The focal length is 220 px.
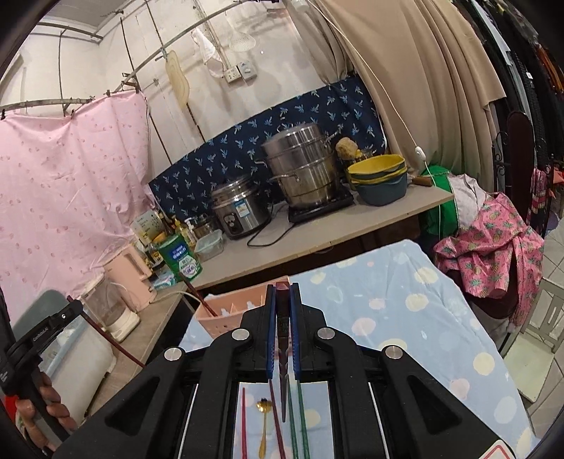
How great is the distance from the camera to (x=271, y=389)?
1.070 feet

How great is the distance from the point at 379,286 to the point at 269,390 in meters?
0.325

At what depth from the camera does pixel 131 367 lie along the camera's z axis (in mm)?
418

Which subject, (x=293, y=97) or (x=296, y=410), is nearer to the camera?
(x=296, y=410)

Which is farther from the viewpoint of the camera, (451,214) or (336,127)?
(336,127)

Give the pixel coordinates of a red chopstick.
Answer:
(243, 424)

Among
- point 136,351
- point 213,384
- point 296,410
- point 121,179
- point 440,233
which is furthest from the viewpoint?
point 121,179

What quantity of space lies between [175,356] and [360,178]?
78.1 cm

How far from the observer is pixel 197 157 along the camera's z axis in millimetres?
1143

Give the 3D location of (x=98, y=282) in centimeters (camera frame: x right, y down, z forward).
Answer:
(-65.6, 16.1, 55.3)

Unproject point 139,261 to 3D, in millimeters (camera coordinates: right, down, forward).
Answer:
(-558, 93, 714)

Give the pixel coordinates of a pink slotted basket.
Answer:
(226, 314)

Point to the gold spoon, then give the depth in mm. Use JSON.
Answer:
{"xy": [264, 409], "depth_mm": 288}

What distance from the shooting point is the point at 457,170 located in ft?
3.054

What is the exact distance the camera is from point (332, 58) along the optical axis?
86.4cm

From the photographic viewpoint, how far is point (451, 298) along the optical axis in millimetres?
326

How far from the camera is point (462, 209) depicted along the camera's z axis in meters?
0.660

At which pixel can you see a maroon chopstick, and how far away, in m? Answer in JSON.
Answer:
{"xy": [277, 424], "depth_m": 0.257}

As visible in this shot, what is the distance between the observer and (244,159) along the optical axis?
1148 mm

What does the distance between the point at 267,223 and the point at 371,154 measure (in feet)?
1.961

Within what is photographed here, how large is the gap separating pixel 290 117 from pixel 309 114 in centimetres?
10.6
